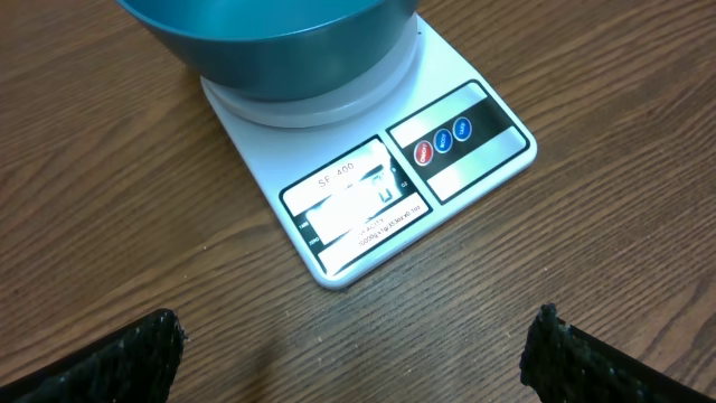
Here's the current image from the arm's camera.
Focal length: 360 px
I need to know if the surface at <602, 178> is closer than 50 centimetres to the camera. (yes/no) Yes
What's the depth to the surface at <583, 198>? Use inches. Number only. 8.4
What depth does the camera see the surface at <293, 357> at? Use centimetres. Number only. 18.9
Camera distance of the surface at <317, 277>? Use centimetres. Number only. 18.9
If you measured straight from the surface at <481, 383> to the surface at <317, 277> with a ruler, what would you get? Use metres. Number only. 0.098
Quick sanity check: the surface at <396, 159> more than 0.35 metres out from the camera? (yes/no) No
